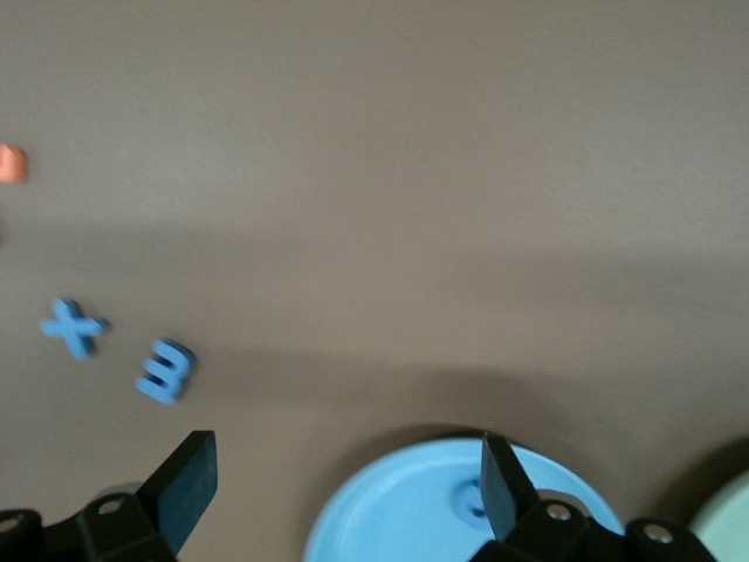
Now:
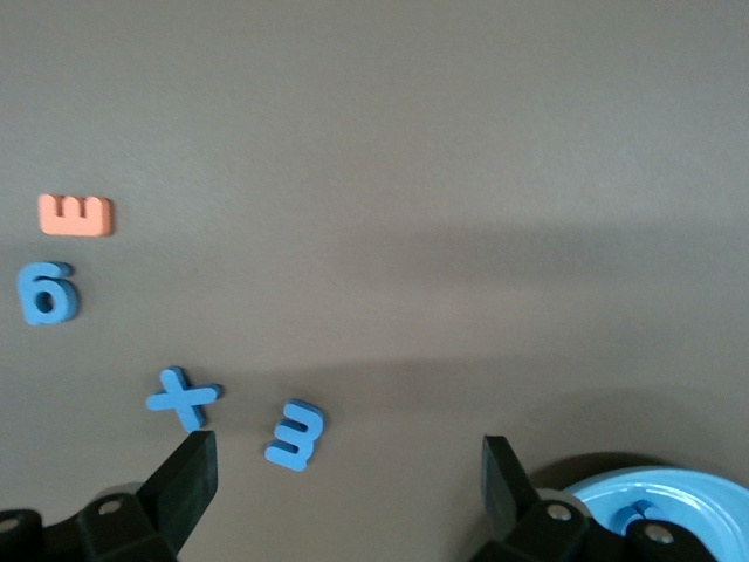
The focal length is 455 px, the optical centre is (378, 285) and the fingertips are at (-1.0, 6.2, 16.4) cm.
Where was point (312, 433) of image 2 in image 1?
[178, 371]
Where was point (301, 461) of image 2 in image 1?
[167, 395]
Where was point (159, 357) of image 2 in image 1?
[55, 289]
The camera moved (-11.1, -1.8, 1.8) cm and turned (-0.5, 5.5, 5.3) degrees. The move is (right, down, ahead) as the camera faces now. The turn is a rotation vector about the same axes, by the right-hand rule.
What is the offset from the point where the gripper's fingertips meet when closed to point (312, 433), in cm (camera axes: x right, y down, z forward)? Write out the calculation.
Same point in image 1: (178, 371)
Lens distortion: small
Without the rotation = (178, 371) rotated by (0.5, -5.5, -5.3) degrees = (133, 392)
Parallax in x = 133 - 312 = -179 px
Pixels from centre = 133 - 378 = -245 px
Depth = (focal length × move right - pixels from centre × move ahead) / parallax = (455 × (-11.1) - (-245) × 1.8) / (-179) = (-5050.5 - (-441)) / (-179) = -4609.5 / (-179) = 25.8 cm
Right of the camera = (x - centre x) × depth / focal length = (312 - 378) × 25.8 / 455 = -3.7 cm
Down from the camera = (y - centre y) × depth / focal length = (433 - 285) × 25.8 / 455 = 8.4 cm
Offset = (right, down, depth) - fingertips = (-3.7, 8.4, 25.8) - (-1.0, 6.2, 16.4) = (-2.7, 2.2, 9.4) cm
Between the fingers? no
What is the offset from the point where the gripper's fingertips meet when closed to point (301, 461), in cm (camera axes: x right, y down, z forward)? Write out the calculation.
Same point in image 1: (167, 395)
Lens distortion: small
Without the rotation = (167, 395) rotated by (0.5, -5.5, -5.3) degrees = (124, 418)
Parallax in x = 124 - 301 = -177 px
Pixels from centre = 124 - 378 = -254 px
Depth = (focal length × move right - pixels from centre × move ahead) / parallax = (455 × (-11.1) - (-254) × 1.8) / (-177) = (-5050.5 - (-457.2)) / (-177) = -4593.3 / (-177) = 26.0 cm
Right of the camera = (x - centre x) × depth / focal length = (301 - 378) × 26.0 / 455 = -4.4 cm
Down from the camera = (y - centre y) × depth / focal length = (461 - 285) × 26.0 / 455 = 10.1 cm
Offset = (right, down, depth) - fingertips = (-4.4, 10.1, 26.0) - (-1.0, 6.2, 16.4) = (-3.4, 3.9, 9.6) cm
Between the fingers? no
